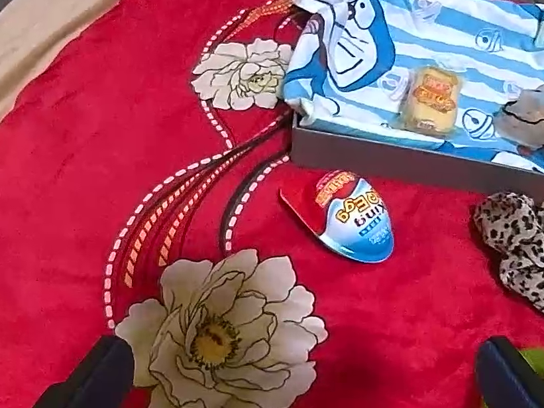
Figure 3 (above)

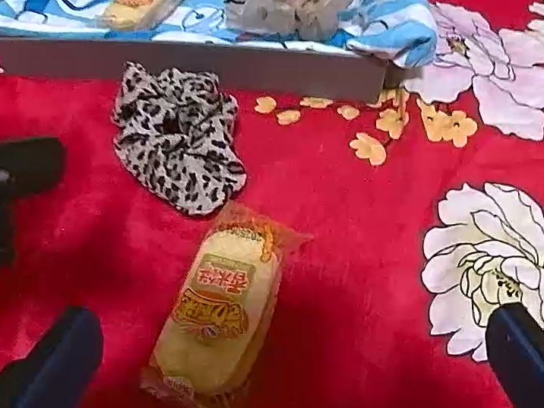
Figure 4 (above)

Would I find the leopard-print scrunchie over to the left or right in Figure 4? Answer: left
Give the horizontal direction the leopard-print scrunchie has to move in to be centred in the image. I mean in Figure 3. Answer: left
